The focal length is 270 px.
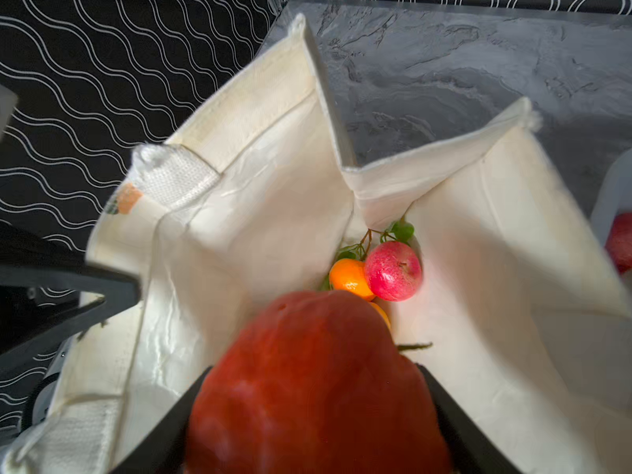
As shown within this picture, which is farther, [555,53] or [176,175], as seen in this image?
[555,53]

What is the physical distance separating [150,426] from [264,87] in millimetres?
192

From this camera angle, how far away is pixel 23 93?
14.28 inches

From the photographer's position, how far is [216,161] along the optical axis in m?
0.153

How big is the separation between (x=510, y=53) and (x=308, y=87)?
41.5 centimetres

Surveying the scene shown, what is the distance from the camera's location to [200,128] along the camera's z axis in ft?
0.466

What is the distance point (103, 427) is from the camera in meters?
0.143

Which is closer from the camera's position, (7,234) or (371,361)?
(371,361)

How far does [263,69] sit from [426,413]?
0.488 ft

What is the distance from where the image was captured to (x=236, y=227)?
0.190 meters

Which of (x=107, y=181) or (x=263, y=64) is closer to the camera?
(x=263, y=64)

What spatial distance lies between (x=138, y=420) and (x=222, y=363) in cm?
13.0

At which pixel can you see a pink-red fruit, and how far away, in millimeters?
(392, 271), 294 millimeters

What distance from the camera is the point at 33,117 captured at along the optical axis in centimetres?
38.0

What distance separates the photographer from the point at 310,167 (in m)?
0.196

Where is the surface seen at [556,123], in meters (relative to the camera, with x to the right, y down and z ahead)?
(0.312, -0.138, 0.339)

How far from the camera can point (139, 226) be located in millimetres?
157

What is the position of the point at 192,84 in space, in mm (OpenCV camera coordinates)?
(-261, -302, 552)
